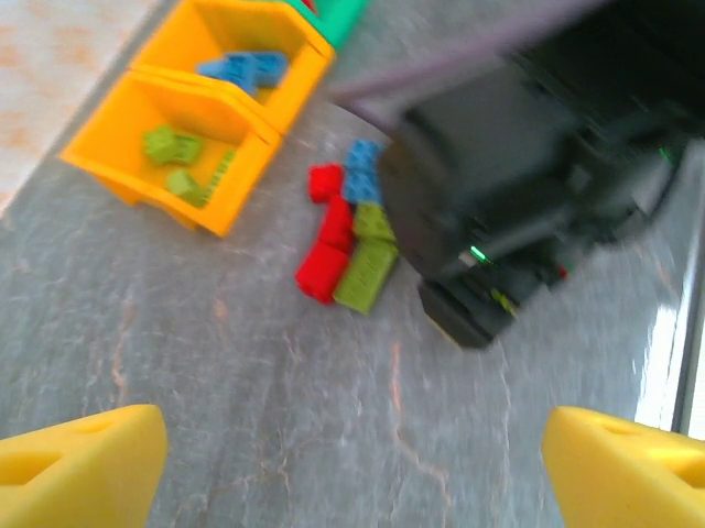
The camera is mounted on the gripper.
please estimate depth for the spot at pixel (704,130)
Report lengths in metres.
Approx. 0.140m
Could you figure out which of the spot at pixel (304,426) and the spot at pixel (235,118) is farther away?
The spot at pixel (235,118)
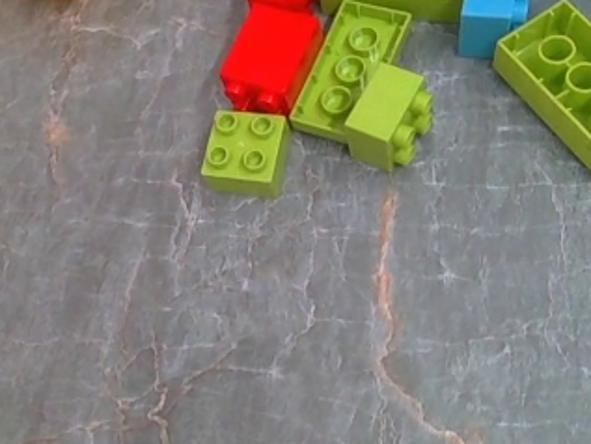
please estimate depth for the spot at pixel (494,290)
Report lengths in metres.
Approx. 0.301m
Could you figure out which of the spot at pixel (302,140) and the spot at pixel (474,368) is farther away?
The spot at pixel (302,140)
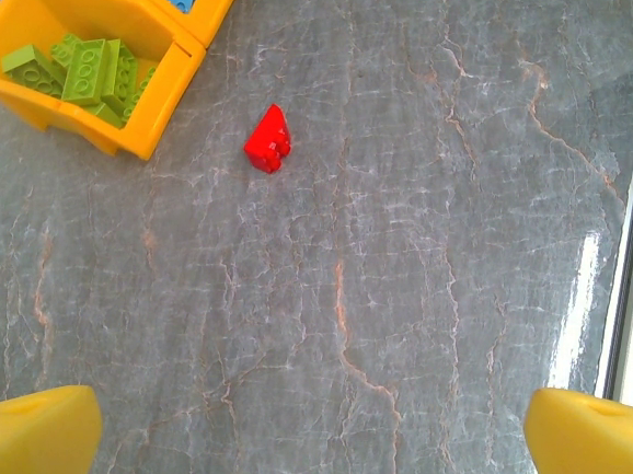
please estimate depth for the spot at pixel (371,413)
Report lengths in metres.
Approx. 0.302m
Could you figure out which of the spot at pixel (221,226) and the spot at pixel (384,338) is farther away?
The spot at pixel (221,226)
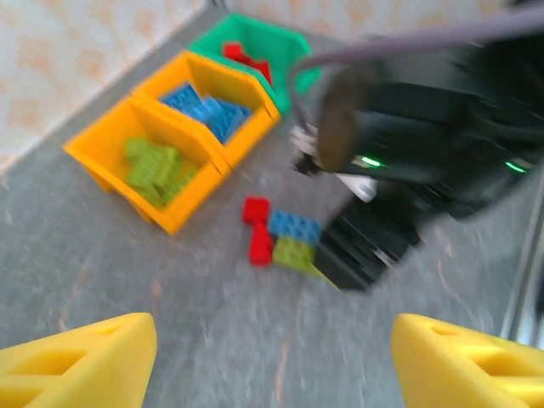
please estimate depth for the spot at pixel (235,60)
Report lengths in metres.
Approx. 0.559m
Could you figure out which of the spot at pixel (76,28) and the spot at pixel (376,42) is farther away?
The spot at pixel (76,28)
